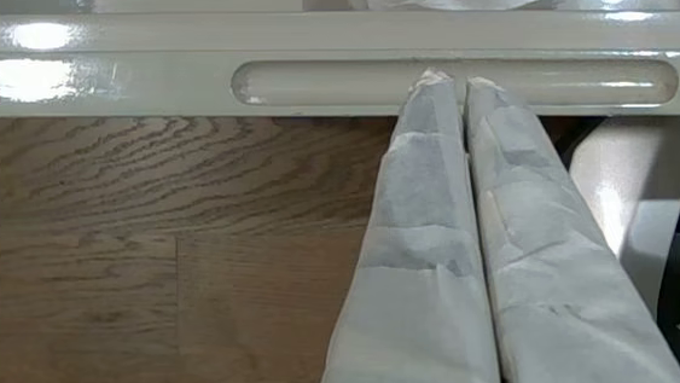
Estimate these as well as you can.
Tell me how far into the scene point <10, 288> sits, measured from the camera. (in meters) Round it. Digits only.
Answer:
0.87
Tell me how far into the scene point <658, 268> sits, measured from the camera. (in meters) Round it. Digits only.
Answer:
0.56
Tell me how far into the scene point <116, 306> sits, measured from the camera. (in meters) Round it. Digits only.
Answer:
0.87
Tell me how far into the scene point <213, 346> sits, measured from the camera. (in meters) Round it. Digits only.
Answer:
0.86
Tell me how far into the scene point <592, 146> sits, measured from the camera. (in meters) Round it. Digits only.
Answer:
0.58
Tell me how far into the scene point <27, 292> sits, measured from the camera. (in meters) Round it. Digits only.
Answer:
0.87
